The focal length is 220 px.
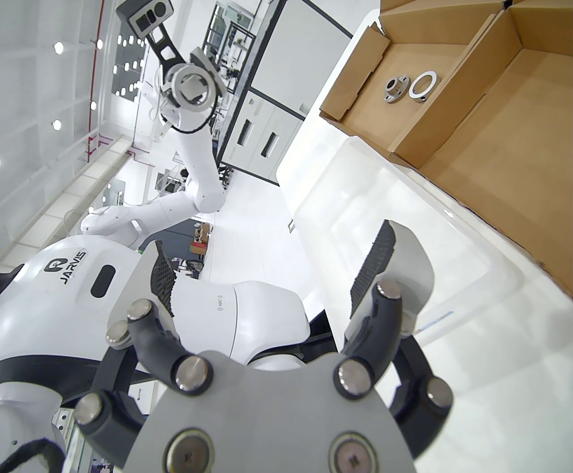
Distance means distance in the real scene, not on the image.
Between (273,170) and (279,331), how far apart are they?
32.39 inches

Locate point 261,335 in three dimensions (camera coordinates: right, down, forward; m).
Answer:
(-0.031, 0.232, 0.460)

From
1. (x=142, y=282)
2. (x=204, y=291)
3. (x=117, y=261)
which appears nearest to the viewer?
(x=142, y=282)

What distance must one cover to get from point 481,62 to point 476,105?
5.4 cm

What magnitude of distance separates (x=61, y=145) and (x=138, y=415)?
6.760 m

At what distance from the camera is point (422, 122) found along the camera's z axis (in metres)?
0.288

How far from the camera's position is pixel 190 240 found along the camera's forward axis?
444.1 centimetres

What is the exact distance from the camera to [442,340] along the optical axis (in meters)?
0.250

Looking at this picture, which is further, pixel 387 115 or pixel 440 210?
pixel 387 115

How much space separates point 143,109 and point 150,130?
1.704 ft

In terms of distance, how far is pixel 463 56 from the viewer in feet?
0.805

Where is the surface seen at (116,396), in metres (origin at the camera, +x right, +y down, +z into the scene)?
(-0.047, 0.050, 0.060)

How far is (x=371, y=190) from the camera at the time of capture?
0.418 m

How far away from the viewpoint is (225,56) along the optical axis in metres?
3.903

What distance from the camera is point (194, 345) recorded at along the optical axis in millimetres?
409

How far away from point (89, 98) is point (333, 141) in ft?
22.842

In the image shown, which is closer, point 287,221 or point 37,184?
point 287,221

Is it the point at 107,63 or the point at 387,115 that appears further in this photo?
the point at 107,63

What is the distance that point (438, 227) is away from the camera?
11.36 inches

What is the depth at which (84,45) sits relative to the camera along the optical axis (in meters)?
4.158

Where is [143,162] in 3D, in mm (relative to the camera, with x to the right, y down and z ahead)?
(-3606, -1761, 5814)

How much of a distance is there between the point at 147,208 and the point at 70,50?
19.762 feet

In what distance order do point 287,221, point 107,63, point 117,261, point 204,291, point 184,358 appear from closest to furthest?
point 184,358
point 117,261
point 204,291
point 287,221
point 107,63
